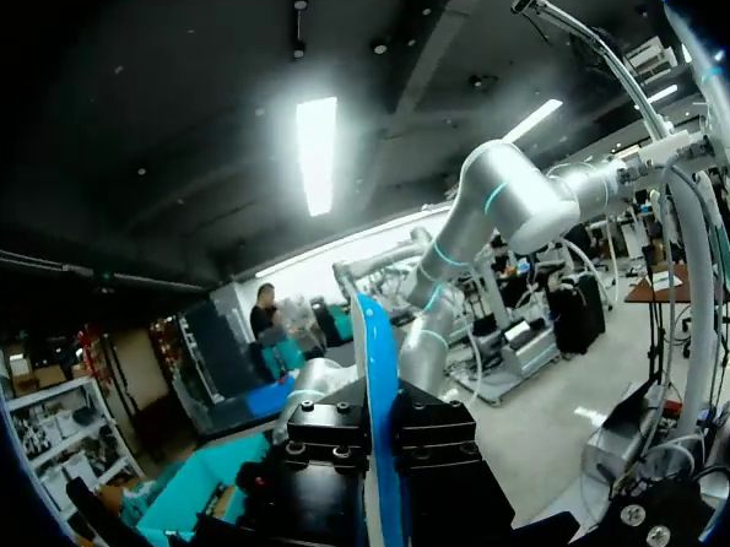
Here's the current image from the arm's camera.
how far away is the surface at (317, 266) from the camera in this shot
[A] 4.97 m [B] 1.99 m [C] 3.14 m
A
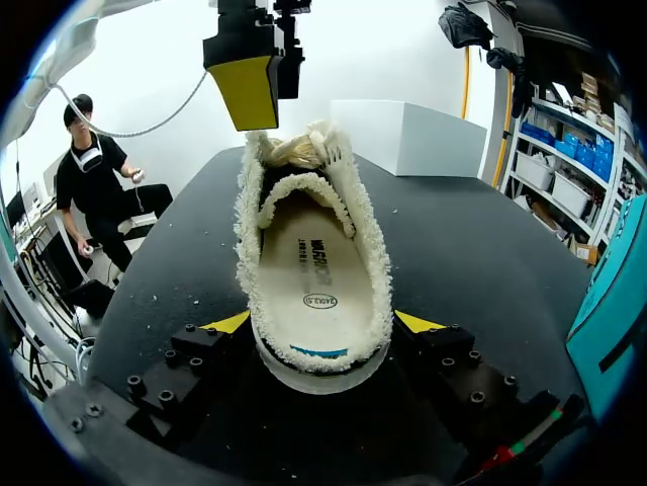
how far away is the surface at (395, 236) from the camera in this shot
[A] 0.21 m [B] 0.11 m
A
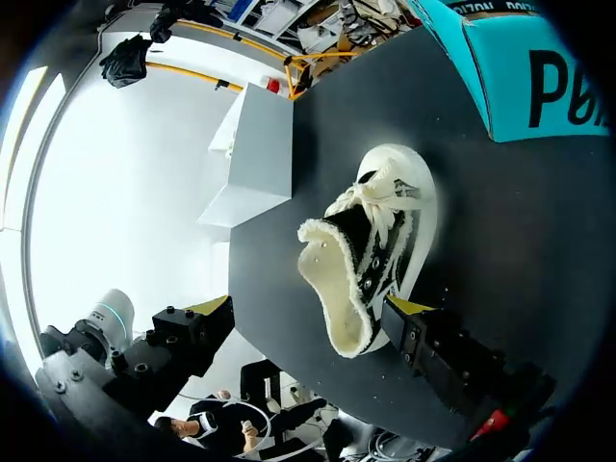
how far away is the surface at (215, 114) from the camera in this shot
[A] 0.67 m [B] 1.36 m [C] 0.33 m
B
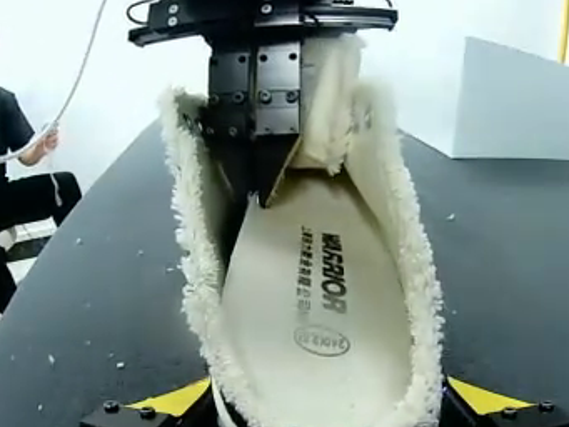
how far away is the surface at (344, 110) from the camera in this shot
[A] 0.17 m [B] 0.28 m
A
